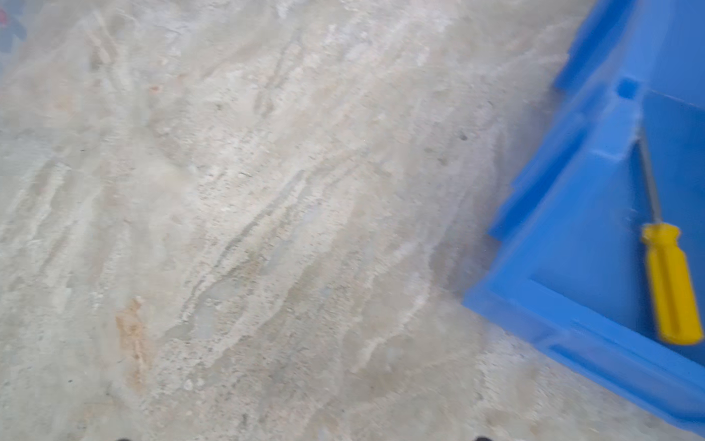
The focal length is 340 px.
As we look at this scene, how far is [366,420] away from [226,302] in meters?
0.111

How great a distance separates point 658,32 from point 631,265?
13.4 cm

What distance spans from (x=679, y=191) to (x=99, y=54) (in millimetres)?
473

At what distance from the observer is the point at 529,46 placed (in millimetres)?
324

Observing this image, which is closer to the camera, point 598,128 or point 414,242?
point 598,128

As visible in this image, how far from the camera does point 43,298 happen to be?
203 millimetres

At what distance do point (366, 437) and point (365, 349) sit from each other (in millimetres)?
46

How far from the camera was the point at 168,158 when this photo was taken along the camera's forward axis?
0.259 meters

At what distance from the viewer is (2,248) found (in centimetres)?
21.6

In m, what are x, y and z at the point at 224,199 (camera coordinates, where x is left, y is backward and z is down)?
(0.097, -0.246, -0.014)

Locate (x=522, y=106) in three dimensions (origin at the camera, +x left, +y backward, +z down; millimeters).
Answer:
(-127, -296, -80)

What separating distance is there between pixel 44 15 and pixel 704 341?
58.2 centimetres

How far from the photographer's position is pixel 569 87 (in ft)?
0.952

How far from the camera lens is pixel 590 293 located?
23.1cm

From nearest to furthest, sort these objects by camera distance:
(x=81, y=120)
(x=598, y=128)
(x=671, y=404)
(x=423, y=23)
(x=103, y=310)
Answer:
1. (x=598, y=128)
2. (x=671, y=404)
3. (x=103, y=310)
4. (x=81, y=120)
5. (x=423, y=23)

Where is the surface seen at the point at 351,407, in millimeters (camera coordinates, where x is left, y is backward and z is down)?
(1, -192, 103)

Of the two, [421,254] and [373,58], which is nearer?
[421,254]

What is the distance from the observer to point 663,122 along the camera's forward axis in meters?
0.291

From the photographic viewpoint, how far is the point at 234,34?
32.0cm

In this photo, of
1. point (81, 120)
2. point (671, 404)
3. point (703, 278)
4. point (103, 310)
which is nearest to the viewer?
point (671, 404)

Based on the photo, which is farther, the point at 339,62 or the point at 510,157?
the point at 339,62

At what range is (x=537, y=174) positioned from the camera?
0.188 meters

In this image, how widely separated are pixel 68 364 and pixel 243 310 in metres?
0.116
